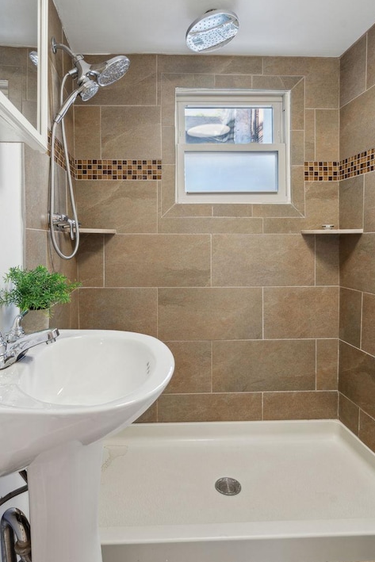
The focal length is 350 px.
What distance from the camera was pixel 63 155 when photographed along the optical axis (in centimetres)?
172

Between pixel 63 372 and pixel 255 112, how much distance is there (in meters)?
1.90

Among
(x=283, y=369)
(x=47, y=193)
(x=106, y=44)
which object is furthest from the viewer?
(x=283, y=369)

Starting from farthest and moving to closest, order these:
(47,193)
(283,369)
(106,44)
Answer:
(283,369)
(106,44)
(47,193)

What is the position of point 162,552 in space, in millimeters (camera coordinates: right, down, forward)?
(-95, 988, 1335)

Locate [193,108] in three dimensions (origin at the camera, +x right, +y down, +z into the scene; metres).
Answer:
(0.04, -1.06, 2.10)

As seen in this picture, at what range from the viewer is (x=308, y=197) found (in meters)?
2.13

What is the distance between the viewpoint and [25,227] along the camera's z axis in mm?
1215

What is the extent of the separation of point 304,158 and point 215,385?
1461 millimetres

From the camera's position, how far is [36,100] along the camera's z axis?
1005 mm

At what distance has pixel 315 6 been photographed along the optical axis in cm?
162

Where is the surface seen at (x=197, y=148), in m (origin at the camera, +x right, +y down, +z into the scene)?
(0.06, -0.80, 2.08)

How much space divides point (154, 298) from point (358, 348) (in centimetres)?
117

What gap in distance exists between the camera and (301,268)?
85.0 inches

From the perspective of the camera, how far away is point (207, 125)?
211cm

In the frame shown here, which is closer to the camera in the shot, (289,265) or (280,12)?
(280,12)

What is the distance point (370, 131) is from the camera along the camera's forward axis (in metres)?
1.85

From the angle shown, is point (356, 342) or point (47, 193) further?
point (356, 342)

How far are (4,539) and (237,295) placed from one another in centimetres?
156

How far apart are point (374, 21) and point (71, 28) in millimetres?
1528

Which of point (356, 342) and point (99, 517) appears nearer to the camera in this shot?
point (99, 517)

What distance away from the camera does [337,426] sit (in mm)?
2214

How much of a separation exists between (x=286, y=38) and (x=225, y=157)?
2.24ft
